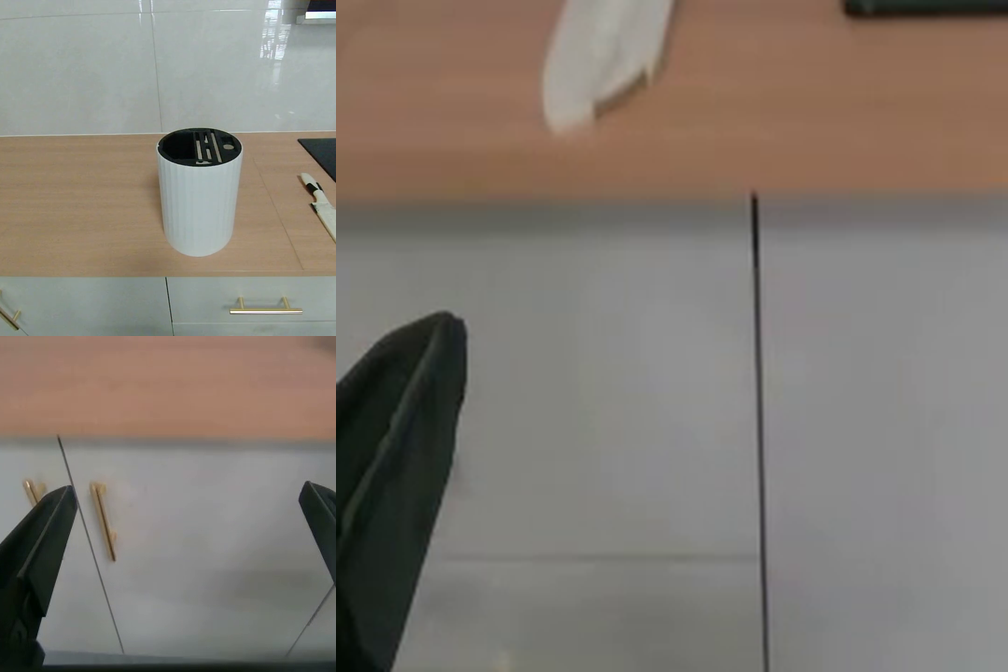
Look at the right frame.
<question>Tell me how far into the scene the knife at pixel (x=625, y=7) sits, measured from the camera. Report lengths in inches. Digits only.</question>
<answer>13.9</answer>
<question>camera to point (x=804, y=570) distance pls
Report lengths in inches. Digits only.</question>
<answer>20.1</answer>
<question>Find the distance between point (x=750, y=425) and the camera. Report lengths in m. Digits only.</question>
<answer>0.424</answer>
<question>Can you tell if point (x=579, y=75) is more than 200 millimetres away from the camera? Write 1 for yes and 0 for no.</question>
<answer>1</answer>
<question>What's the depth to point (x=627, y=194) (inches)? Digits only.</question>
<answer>12.4</answer>
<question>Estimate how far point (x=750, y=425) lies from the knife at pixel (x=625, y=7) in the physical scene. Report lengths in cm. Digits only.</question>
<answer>18.7</answer>
